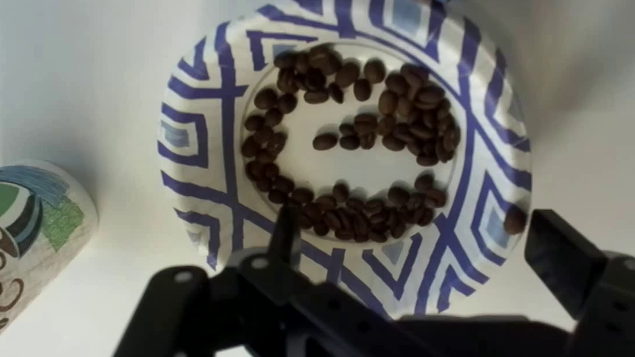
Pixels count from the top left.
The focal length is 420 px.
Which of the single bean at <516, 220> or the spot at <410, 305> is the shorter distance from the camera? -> the single bean at <516, 220>
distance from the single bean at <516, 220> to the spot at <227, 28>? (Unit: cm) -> 11.8 cm
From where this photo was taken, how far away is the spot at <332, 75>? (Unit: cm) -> 17.8 cm
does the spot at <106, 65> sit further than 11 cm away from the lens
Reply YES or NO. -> YES
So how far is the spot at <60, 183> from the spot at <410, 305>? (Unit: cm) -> 18.5 cm
